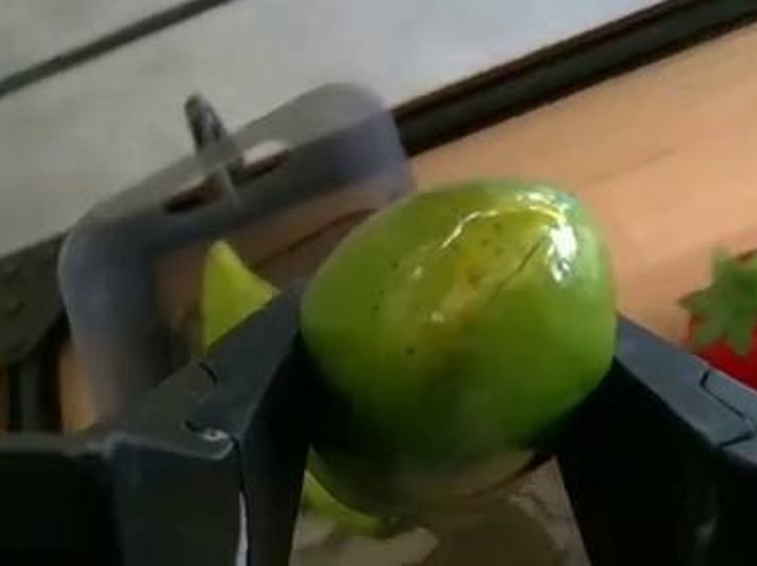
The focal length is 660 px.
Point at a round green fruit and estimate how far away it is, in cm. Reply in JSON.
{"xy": [459, 295], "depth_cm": 7.4}
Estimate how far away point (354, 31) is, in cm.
151.2
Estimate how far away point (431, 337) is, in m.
0.075
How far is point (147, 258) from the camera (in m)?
0.293
